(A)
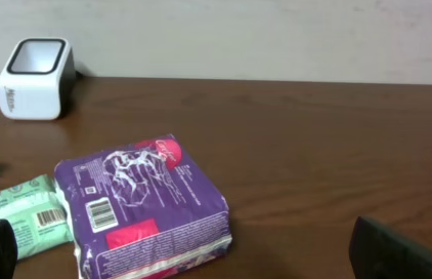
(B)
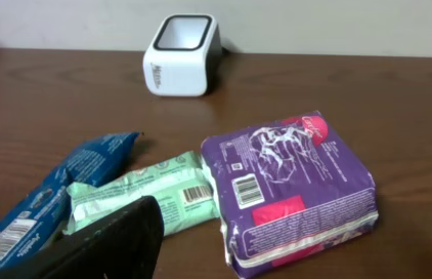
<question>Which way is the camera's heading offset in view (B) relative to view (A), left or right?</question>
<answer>Left</answer>
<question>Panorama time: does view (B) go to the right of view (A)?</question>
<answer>No</answer>
